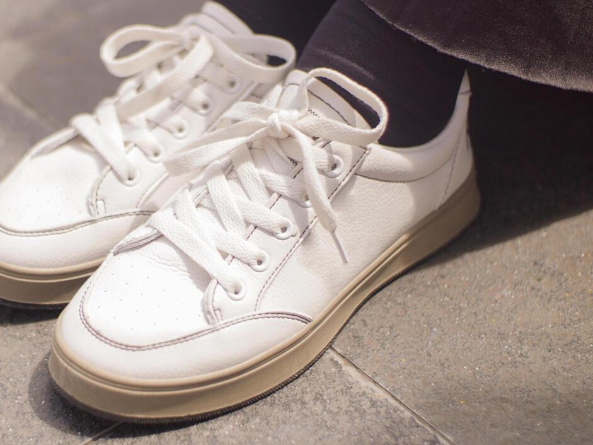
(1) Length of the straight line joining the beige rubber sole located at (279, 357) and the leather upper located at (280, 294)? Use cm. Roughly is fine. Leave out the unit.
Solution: 3
